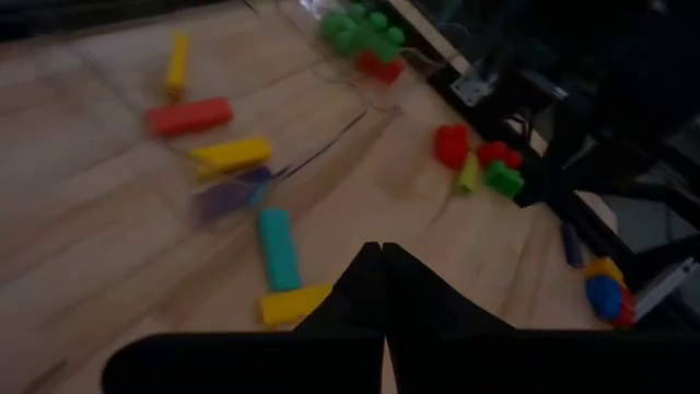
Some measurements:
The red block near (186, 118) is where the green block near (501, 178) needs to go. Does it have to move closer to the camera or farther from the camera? closer
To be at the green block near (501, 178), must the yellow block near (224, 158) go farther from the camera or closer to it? farther
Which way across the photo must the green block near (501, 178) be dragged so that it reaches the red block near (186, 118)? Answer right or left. left
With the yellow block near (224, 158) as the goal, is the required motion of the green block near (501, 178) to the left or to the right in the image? left
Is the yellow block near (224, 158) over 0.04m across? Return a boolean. false
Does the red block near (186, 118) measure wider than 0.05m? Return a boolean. false
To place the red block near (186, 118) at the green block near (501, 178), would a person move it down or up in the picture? down
